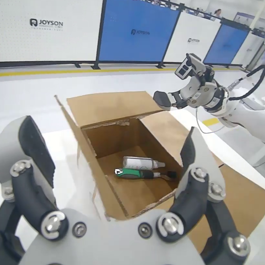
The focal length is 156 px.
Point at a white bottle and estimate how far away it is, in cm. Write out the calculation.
Pixel: (142, 162)
Edge pixels: (123, 162), (165, 165)
Size in pixels = sqrt((165 - 123)^2 + (165 - 162)^2) = 42 px
Real size: about 14.2 cm
Distance = focal length * real size / size in pixels = 156 * 14.2 / 42 = 52.7 cm
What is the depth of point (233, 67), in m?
4.84
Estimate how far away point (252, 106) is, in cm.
34.6
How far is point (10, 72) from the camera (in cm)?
211.7
